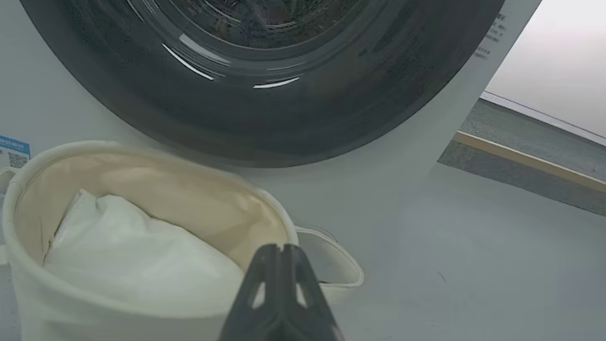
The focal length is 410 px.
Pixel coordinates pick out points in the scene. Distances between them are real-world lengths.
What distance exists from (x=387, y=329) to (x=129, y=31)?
22.65 inches

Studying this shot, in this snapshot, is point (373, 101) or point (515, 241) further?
point (515, 241)

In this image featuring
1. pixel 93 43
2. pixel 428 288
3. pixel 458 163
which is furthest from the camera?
pixel 458 163

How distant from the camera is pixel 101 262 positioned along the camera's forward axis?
49.5 cm

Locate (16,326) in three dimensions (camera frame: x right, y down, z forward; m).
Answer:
(-0.366, 0.198, 0.481)

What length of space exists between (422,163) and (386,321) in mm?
299

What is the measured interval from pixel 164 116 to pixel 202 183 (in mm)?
113

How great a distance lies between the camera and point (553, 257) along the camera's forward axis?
1019mm

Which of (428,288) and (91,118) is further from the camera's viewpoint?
(428,288)

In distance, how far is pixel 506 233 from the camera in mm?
1033

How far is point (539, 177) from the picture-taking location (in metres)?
1.349

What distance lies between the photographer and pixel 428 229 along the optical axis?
0.939 metres

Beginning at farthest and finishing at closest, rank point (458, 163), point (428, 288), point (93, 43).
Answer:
point (458, 163) → point (428, 288) → point (93, 43)

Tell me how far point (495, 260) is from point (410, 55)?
0.678m

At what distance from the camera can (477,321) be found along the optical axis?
2.468 feet

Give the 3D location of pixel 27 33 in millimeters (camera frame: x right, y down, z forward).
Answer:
(-312, -155, 457)

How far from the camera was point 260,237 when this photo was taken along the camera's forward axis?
53.7 cm

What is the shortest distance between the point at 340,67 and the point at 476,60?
151 mm

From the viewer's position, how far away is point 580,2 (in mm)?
1316

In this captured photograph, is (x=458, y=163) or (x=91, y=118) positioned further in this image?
(x=458, y=163)

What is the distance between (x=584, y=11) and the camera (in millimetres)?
1332

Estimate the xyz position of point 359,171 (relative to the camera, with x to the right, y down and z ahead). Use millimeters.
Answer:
(75, 2, 555)

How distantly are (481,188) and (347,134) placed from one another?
0.836m
